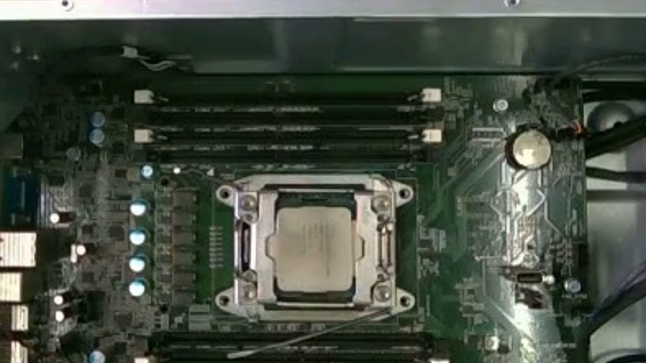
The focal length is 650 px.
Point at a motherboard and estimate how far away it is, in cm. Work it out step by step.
Location: (392, 219)
Endpoints: (29, 281), (586, 259)
Apparent span = √((586 - 29)² + (281 - 259)²) = 557 px
True span ≈ 28.6 cm
Depth = focal length × true span / apparent span = 650 × 28.6 / 557 = 33.4 cm
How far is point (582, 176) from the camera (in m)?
0.342
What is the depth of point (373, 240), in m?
0.334
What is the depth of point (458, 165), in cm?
34.3
